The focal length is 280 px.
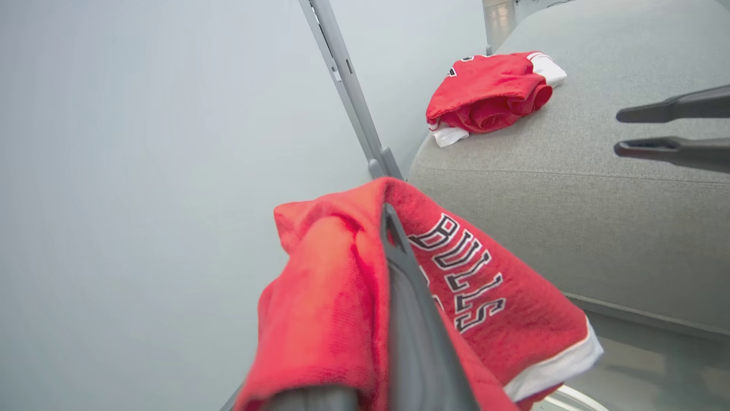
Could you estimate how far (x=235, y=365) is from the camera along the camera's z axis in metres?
0.553

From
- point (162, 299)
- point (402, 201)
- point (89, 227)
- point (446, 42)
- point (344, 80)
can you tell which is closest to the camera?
point (402, 201)

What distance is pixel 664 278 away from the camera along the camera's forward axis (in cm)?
32.9

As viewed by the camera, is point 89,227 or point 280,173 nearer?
point 89,227

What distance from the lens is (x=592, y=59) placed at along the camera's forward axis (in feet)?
1.624

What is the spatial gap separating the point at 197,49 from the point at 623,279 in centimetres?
72.5

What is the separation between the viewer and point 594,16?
67.9 cm

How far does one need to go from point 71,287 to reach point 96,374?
0.142m

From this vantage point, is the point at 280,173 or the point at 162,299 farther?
the point at 280,173

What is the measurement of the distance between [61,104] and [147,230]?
0.199 meters

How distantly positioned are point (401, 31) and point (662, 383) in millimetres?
974

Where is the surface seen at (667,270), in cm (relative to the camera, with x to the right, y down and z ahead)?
(37.4, 9.2, 32.2)

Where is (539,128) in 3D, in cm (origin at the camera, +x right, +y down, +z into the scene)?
(26.4, -10.3, 41.5)

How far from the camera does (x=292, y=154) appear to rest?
1.989ft

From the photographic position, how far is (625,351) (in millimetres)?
437

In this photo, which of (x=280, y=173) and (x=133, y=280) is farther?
(x=280, y=173)

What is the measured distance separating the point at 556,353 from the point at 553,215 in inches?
11.66

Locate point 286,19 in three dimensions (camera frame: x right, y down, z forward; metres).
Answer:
(-0.161, -0.363, 0.560)

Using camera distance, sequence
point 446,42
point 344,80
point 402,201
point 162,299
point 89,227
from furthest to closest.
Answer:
point 446,42
point 344,80
point 162,299
point 89,227
point 402,201

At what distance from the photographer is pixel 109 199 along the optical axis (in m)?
0.381

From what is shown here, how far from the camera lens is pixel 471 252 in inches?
4.71

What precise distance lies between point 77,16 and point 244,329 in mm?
569

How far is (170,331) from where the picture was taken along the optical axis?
1.498 feet
